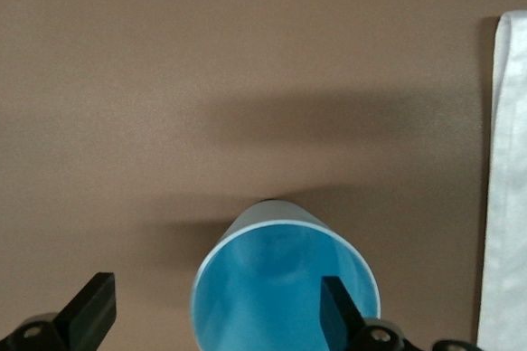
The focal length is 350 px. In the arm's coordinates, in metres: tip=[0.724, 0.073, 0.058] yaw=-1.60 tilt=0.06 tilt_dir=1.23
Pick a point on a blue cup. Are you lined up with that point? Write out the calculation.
Blue cup: at (254, 308)
Spot straight below the gripper: (225, 266)
Error right in the picture ≈ 0.017 m
Error up in the picture ≈ -0.024 m
Picture right, in the arm's axes = (cos(yaw), sin(yaw)) = (cos(-1.60), sin(-1.60)) = (-0.029, -1.000)
Picture up, in the arm's axes = (-sin(yaw), cos(yaw)) = (1.000, -0.029)
Move = error right × picture right + error up × picture up = 0.017 × (-0.029, -1.000) + (-0.024) × (1.000, -0.029) = (-0.024, -0.016) m
Goal = tip + move = (0.724, 0.073) + (-0.024, -0.016) = (0.700, 0.057) m
Distance to move = √((-0.024)² + (-0.016)²) = 0.029 m
Lined up (within 0.02 m)? 0.029 ≥ 0.02, so no
